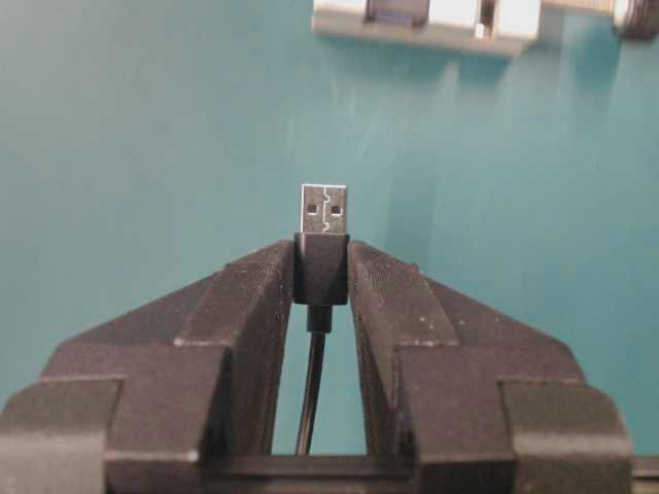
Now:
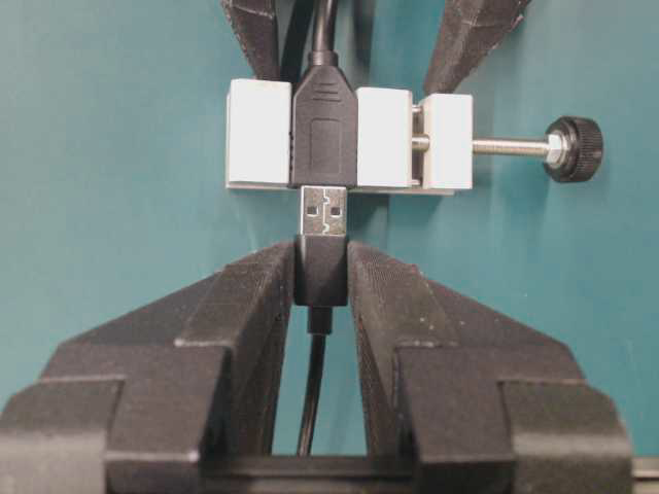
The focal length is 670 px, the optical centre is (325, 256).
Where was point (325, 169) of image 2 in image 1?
[405, 20]
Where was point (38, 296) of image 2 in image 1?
[155, 138]
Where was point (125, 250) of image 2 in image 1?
[229, 104]
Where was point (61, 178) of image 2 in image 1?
[180, 40]
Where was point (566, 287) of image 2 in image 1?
[633, 163]
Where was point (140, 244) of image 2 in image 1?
[242, 99]
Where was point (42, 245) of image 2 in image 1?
[161, 95]
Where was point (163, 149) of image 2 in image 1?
[266, 19]
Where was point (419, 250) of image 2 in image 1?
[491, 119]
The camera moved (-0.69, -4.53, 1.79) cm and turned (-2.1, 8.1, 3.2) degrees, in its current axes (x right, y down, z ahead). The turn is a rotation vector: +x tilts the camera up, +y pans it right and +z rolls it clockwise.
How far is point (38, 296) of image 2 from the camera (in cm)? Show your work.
Match in image 1: (155, 138)
Lens distortion: small
With the camera's turn undone = (155, 138) rotated by (2.1, -8.1, -3.2) degrees = (41, 119)
Shift in y = 119 - 296 = -177 px
Pixels from centre = 119 - 256 = -137 px
Depth = (focal length * move down - pixels from centre * move ahead) / shift = (670 * (-4.53) - (-137) * 1.79) / (-177) = (-3035.1 - (-245.23)) / (-177) = -2789.87 / (-177) = 15.8 cm
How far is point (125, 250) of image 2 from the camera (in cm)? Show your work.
Match in image 1: (229, 104)
Lens distortion: small
With the camera's turn undone = (229, 104) rotated by (2.1, -8.1, -3.2) degrees = (119, 81)
Shift in y = 81 - 250 = -169 px
Pixels from centre = 81 - 256 = -175 px
Depth = (focal length * move down - pixels from centre * move ahead) / shift = (670 * (-4.53) - (-175) * 1.79) / (-169) = (-3035.1 - (-313.25)) / (-169) = -2721.85 / (-169) = 16.1 cm
